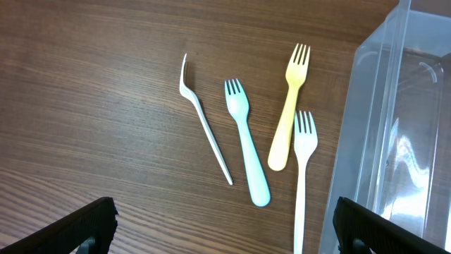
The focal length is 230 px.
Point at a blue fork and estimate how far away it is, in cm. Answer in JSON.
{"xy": [235, 94], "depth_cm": 27.7}
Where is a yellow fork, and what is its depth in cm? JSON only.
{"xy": [298, 65], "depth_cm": 28.8}
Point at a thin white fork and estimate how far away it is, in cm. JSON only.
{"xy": [306, 137], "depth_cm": 26.4}
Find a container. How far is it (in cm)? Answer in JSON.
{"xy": [392, 168], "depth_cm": 27.0}
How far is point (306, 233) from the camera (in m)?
0.260
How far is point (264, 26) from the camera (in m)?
0.303
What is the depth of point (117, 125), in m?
0.284
